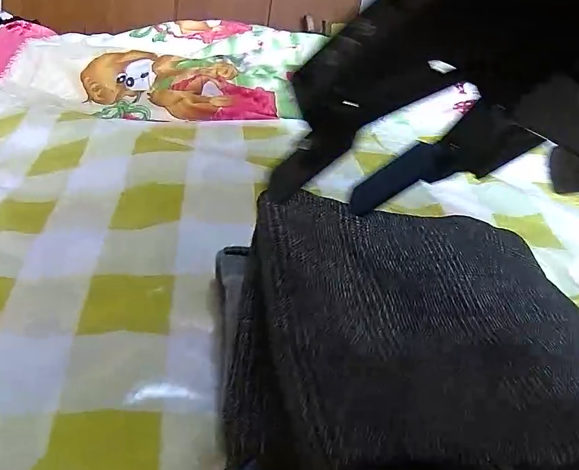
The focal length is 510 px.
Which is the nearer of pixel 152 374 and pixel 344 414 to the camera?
pixel 344 414

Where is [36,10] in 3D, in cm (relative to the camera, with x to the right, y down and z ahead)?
(-118.3, -108.2, 198.6)

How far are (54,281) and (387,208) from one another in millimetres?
256

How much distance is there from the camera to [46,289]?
275 millimetres

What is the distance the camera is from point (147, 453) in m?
0.19

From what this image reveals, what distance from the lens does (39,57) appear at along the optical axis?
843 mm

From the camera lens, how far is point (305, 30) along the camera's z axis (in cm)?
217.2

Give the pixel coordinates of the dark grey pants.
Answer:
[435, 346]

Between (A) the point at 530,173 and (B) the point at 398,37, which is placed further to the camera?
(A) the point at 530,173

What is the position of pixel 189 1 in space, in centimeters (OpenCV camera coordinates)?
(-46.9, -104.5, 206.8)

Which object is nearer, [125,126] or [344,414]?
[344,414]

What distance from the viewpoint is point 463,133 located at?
20.0cm

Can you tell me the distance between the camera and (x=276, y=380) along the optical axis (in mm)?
171

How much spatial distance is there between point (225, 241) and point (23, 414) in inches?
6.75

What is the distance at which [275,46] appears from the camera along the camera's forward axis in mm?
1025

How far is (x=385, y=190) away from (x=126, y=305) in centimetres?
15.0

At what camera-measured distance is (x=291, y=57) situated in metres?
0.99

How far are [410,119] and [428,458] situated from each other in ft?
1.94

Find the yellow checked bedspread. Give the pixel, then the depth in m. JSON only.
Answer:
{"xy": [93, 298], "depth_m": 0.271}
